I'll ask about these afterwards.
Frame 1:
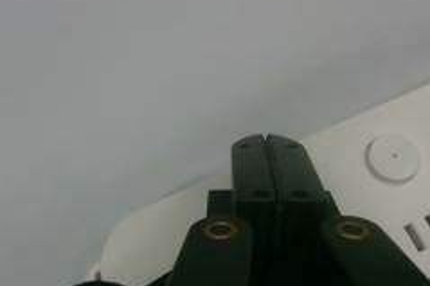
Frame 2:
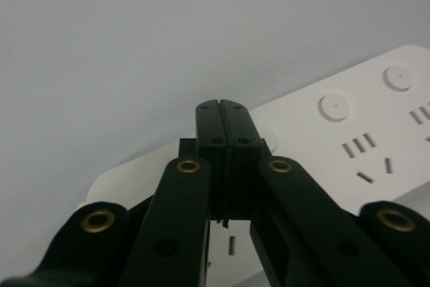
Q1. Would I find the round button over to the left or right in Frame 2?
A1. right

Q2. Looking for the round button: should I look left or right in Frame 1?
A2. right

